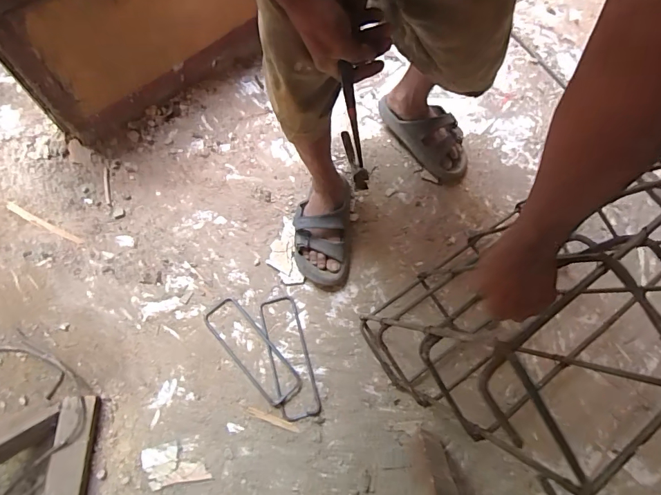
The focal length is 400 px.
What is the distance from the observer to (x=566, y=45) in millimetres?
1174

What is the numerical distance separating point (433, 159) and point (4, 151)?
109.7 cm

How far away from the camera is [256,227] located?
3.080 ft

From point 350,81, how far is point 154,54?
2.223 feet

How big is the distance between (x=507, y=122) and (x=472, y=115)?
9.5cm

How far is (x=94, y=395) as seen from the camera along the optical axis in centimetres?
76.0

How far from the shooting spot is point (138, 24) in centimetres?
87.3

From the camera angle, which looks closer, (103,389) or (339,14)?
(339,14)

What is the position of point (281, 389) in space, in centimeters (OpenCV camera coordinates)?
(-9.6, 28.1, 79.4)

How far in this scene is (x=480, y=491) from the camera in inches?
28.77

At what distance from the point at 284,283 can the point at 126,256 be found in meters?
0.366

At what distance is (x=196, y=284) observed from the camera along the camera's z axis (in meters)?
0.881

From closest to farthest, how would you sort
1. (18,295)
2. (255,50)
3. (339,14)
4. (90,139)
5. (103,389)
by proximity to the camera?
(339,14) → (103,389) → (18,295) → (90,139) → (255,50)

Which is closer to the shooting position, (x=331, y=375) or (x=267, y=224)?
(x=331, y=375)

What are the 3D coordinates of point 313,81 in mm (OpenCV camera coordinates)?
(-24, -233, 562)

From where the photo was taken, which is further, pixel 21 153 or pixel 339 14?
pixel 21 153

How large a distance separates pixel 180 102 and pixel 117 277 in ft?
1.598

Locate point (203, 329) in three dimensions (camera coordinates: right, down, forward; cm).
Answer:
(-26.5, 17.1, 83.9)

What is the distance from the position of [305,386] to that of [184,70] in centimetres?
83.7

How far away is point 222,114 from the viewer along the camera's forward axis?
3.517 feet

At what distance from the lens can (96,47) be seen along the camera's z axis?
0.840m

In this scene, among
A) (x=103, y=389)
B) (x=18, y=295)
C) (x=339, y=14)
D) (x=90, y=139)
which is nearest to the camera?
(x=339, y=14)

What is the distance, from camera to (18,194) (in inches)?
37.90
